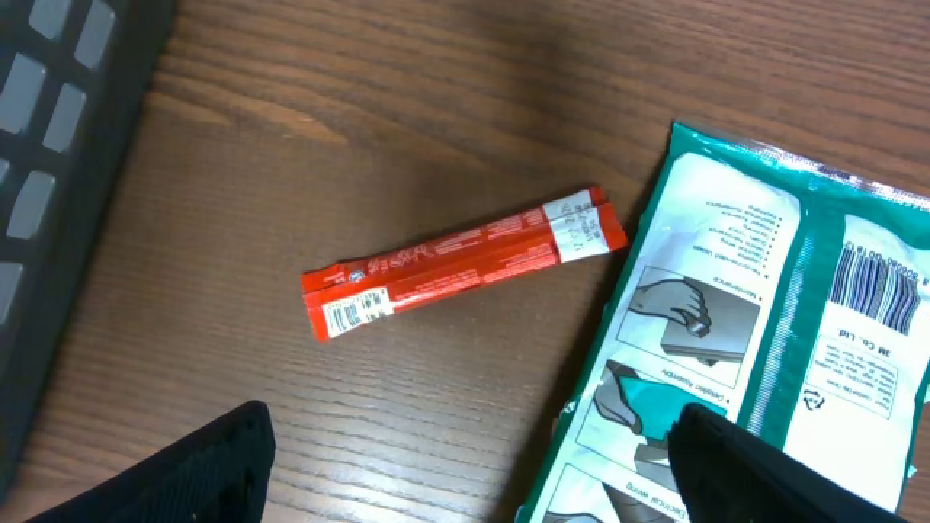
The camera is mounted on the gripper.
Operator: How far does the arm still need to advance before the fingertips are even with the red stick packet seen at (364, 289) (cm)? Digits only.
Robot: 12.5
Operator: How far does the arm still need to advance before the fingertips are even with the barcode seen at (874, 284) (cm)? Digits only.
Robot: 10.8
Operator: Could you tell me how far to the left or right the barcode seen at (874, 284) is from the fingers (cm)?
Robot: right: 17.7
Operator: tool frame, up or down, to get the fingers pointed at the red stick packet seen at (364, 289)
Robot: down
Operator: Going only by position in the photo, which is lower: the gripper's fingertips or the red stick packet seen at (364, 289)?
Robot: the gripper's fingertips
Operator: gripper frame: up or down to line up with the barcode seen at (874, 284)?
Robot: down
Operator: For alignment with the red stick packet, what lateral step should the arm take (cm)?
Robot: left: 4.9
